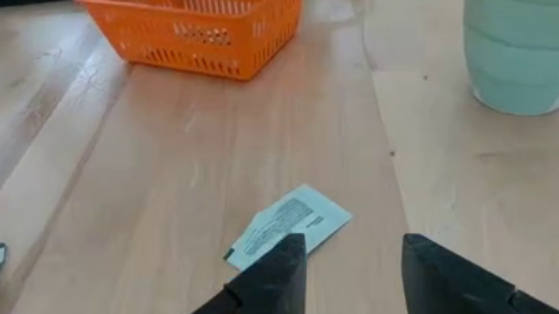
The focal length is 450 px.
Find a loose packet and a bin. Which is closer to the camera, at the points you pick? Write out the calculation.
Loose packet: pixel (289, 224), depth ~ 22.1 cm
Bin: pixel (197, 15), depth ~ 29.5 cm
Depths: 22.1 < 29.5
Closer: loose packet
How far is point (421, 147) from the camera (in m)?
0.259
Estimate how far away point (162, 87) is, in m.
0.333
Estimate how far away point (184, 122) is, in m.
0.298
